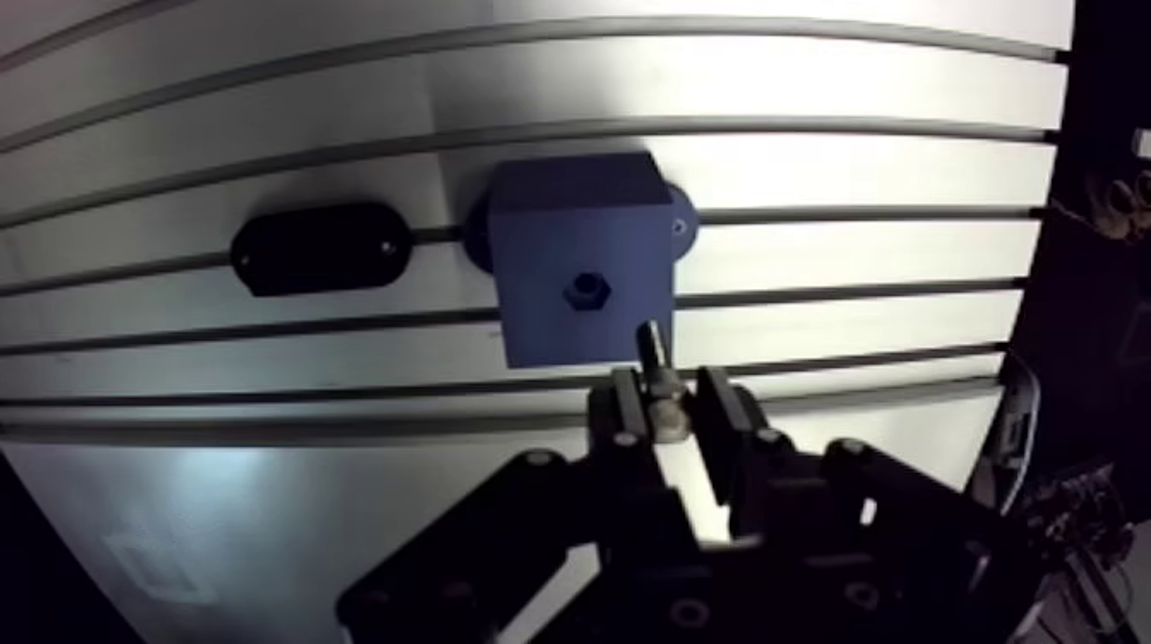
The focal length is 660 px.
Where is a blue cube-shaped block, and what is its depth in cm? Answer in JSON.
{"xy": [581, 213], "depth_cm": 25.7}
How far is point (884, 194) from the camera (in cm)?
32.0
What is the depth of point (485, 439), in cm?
40.0
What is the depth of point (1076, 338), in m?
1.518
